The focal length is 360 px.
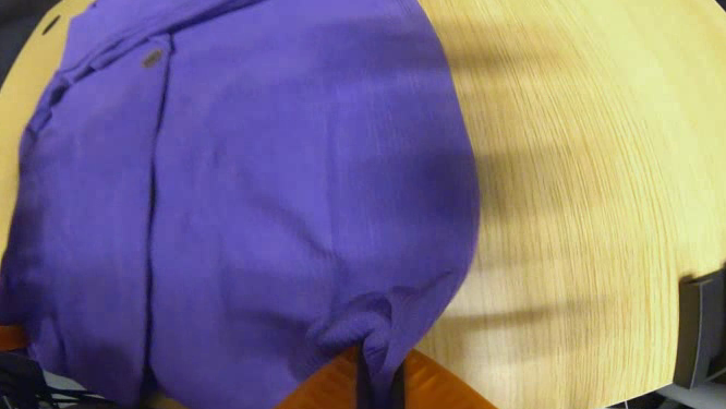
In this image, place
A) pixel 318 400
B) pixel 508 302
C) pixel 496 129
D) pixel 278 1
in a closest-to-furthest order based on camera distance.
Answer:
pixel 318 400 < pixel 508 302 < pixel 496 129 < pixel 278 1

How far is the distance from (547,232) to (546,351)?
68 millimetres

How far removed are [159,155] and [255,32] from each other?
0.114 meters

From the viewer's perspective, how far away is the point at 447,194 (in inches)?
6.29

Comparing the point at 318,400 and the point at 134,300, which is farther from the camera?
the point at 134,300

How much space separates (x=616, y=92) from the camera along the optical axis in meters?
0.163

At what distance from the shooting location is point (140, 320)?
16.4cm

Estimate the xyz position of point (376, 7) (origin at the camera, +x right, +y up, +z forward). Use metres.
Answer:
(0.008, 0.145, 0.194)

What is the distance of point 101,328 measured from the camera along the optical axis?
16.5 cm

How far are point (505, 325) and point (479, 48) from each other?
0.176 m

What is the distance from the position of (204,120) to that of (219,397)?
0.181 metres

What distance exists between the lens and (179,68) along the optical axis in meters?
0.210

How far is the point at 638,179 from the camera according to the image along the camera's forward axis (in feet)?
0.495

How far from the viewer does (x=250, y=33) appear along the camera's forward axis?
209 millimetres

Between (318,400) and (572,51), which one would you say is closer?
(318,400)

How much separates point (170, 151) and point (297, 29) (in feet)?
0.389

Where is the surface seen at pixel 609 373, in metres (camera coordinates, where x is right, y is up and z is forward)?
(0.131, -0.102, 0.131)

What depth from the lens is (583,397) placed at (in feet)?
0.430

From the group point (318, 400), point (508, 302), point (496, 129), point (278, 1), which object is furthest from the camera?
point (278, 1)

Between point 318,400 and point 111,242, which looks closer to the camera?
point 318,400

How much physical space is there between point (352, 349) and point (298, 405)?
0.149 feet

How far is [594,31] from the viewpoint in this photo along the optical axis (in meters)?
0.174

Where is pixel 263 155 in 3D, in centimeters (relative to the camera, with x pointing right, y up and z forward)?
(-5.3, 3.0, 18.0)
